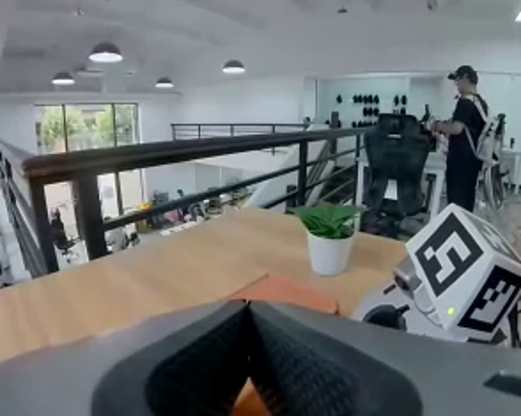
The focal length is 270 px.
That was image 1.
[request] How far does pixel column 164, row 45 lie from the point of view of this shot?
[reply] ~575 centimetres
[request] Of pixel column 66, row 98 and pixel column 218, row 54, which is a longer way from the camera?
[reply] pixel column 218, row 54
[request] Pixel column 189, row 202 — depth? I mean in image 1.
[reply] ~107 centimetres
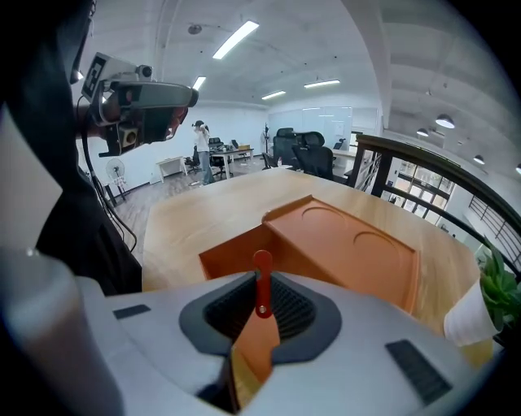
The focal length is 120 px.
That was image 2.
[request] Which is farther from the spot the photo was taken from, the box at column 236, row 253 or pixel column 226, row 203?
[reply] pixel column 226, row 203
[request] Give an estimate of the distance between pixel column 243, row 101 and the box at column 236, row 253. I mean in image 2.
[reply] ~670 centimetres
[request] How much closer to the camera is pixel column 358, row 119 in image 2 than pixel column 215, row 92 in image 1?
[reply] 325 centimetres
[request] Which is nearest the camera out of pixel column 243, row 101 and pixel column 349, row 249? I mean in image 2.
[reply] pixel column 349, row 249
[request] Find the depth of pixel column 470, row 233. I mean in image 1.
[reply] ~17 centimetres
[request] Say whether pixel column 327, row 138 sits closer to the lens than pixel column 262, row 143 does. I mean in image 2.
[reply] yep
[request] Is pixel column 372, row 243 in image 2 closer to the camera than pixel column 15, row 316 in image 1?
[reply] yep
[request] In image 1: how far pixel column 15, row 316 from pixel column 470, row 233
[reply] ~70 centimetres
